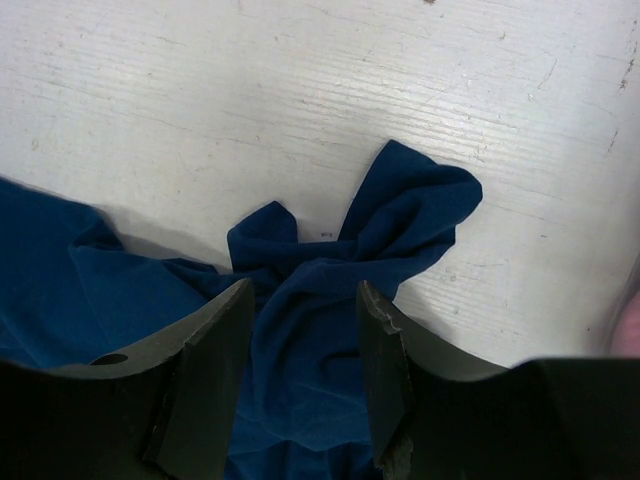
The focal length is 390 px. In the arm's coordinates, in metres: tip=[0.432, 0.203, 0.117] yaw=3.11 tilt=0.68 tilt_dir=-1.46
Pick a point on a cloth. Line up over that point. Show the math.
Cloth: at (78, 297)
Spot straight below the gripper: (317, 260)
Error right in the image ≈ -0.158 m
Error up in the image ≈ -0.039 m
Image right, in the arm's axes = (cos(yaw), sin(yaw)) = (cos(3.11), sin(3.11)) = (-1.000, 0.032)
Image up, in the arm's axes = (-sin(yaw), cos(yaw)) = (-0.032, -1.000)
Move = error right × image right + error up × image up = -0.158 × (-1.000, 0.032) + (-0.039) × (-0.032, -1.000) = (0.159, 0.034) m
New position = tip + move = (0.432, 0.203) + (0.159, 0.034) = (0.591, 0.237) m
Length of the move = √(0.159² + 0.034²) = 0.163 m
Lined up already (within 0.02 m)? 0.163 ≥ 0.02, so no
